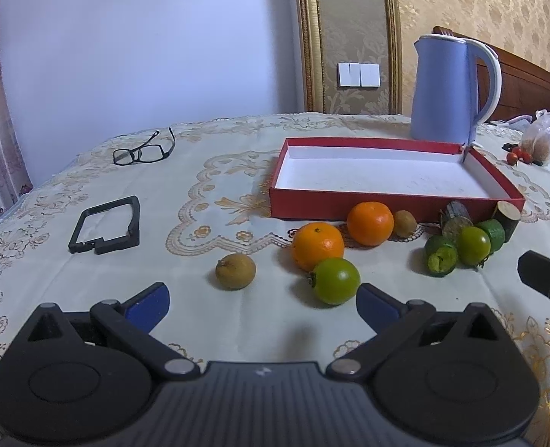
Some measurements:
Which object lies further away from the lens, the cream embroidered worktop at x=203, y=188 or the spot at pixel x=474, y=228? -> The cream embroidered worktop at x=203, y=188
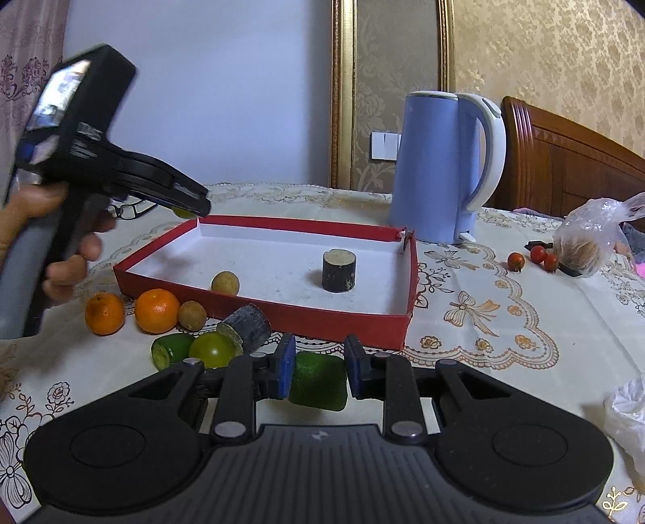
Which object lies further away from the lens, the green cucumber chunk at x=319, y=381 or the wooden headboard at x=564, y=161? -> The wooden headboard
